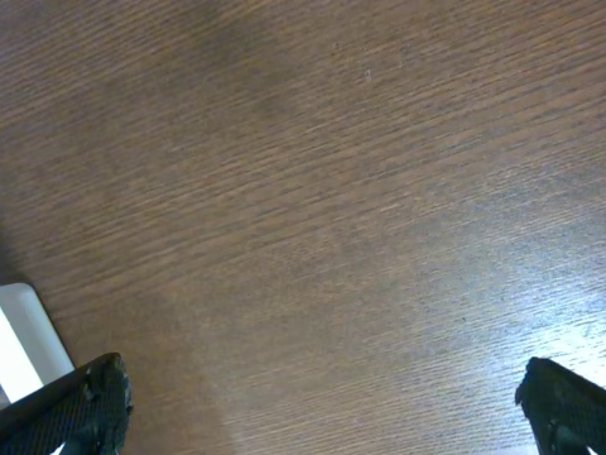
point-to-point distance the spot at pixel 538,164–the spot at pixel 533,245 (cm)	3.9
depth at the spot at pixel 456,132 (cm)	18.9
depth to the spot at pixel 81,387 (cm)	7.9
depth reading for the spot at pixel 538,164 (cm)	18.7
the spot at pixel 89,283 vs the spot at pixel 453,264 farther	spot at pixel 89,283
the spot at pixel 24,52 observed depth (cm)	21.1
